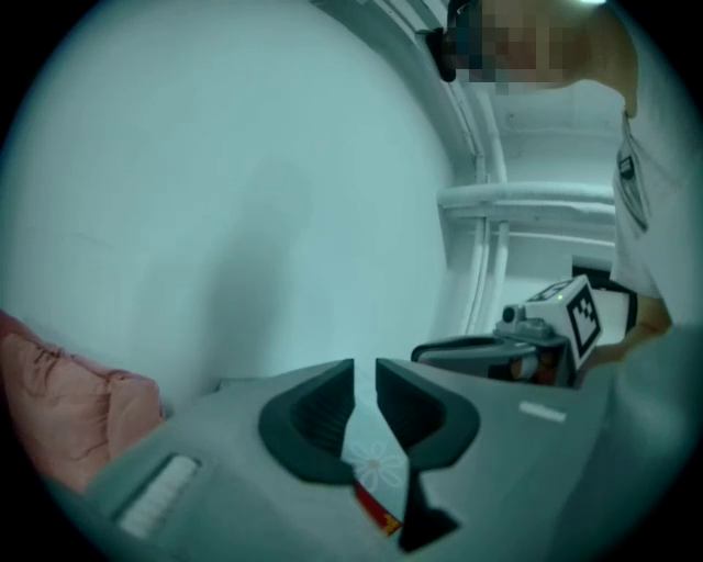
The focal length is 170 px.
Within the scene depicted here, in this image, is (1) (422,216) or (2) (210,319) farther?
(1) (422,216)

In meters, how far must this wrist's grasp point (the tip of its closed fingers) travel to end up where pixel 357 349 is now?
0.825

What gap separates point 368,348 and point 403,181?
107.4 centimetres

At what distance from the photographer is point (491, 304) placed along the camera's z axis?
116.4cm

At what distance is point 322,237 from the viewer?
649 millimetres

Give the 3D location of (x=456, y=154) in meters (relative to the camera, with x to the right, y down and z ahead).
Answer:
(1.219, -1.555, 1.595)

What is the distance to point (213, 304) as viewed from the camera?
0.413 meters

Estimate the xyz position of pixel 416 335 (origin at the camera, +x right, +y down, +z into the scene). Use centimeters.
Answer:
(50.7, 49.5, 135.4)

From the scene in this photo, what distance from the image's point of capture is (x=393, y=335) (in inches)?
43.20

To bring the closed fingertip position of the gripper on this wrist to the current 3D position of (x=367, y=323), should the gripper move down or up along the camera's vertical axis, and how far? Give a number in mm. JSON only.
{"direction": "down", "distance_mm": 194}

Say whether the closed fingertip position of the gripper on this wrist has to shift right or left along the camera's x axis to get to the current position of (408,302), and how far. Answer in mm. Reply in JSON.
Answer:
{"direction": "right", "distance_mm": 351}

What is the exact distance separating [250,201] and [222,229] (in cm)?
12.8

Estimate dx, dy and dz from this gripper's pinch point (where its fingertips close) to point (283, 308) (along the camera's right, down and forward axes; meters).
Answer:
(-0.283, 0.059, 0.465)

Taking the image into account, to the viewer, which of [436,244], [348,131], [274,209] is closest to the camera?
[274,209]

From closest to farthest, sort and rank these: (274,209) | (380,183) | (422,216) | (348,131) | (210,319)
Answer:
(210,319), (274,209), (348,131), (380,183), (422,216)

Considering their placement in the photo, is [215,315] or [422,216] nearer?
[215,315]

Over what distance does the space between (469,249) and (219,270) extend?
2.027m

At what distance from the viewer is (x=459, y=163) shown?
1.588 m

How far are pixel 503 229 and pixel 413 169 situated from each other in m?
1.019

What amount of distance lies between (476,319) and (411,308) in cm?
65.2

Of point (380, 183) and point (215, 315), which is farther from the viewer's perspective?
point (380, 183)

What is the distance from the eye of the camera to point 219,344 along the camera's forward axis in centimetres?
42.7

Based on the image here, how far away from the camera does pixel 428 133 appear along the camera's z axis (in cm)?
115.8

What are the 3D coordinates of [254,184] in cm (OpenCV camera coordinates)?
(-34.1, -30.8, 44.7)

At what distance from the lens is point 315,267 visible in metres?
0.647

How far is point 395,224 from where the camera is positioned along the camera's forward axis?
3.159 feet

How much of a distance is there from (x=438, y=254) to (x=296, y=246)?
4.289 ft
